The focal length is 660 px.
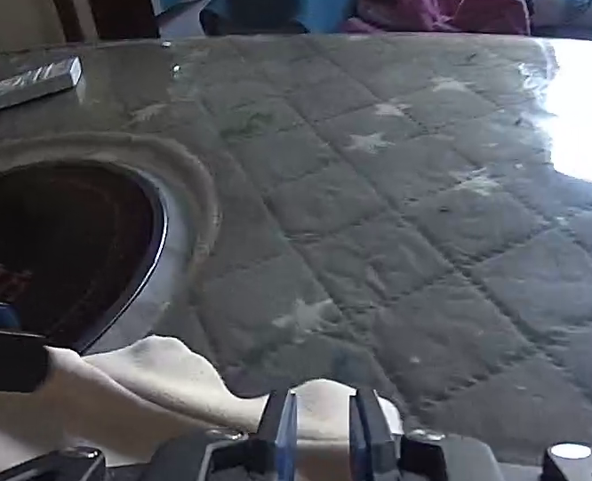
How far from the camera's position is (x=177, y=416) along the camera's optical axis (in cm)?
17.8

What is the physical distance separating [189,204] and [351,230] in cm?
9.4

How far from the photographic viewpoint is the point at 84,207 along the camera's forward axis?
14.51 inches

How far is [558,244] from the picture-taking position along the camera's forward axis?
0.268 metres

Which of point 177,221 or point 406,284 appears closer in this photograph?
point 406,284

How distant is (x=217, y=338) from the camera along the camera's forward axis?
0.850ft

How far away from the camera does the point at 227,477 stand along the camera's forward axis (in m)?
0.091

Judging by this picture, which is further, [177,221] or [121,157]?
[121,157]

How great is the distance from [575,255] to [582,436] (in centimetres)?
9.5

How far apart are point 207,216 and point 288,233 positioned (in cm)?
4.9

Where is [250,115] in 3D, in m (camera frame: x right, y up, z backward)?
(-0.030, 0.082, -0.425)

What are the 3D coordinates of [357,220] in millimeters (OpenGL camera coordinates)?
(29, 10, -309)

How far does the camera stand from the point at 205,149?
0.395 metres

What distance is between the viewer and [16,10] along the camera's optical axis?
2.396m

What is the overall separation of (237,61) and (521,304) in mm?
346

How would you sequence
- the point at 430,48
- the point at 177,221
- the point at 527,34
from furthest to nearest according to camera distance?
the point at 527,34, the point at 430,48, the point at 177,221

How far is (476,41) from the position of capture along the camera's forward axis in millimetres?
478

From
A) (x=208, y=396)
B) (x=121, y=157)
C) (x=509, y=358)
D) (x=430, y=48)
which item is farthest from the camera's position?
(x=430, y=48)

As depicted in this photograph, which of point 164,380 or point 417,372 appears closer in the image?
point 164,380

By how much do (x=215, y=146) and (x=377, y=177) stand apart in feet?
0.372

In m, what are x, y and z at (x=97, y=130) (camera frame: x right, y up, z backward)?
(-0.143, 0.079, -0.454)

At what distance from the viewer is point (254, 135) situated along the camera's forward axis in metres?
0.398

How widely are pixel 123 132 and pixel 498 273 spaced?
286 millimetres
